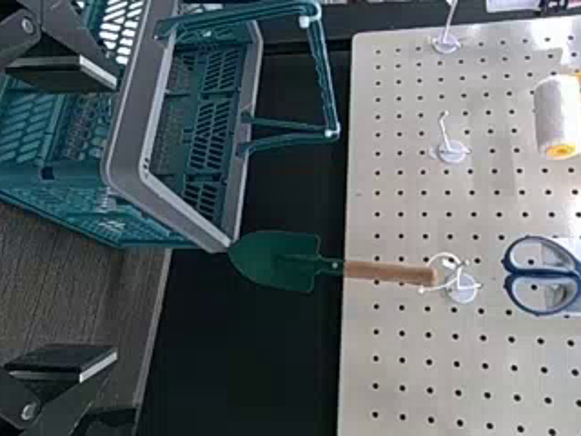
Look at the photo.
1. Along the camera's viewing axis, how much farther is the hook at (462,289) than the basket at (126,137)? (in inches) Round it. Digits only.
7
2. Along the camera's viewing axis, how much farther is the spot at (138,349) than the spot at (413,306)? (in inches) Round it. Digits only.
3
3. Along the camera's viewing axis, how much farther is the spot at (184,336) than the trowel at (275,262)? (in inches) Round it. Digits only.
5
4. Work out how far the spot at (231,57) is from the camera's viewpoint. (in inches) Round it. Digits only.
22
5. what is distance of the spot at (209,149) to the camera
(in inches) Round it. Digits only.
20
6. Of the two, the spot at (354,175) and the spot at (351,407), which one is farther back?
spot at (354,175)
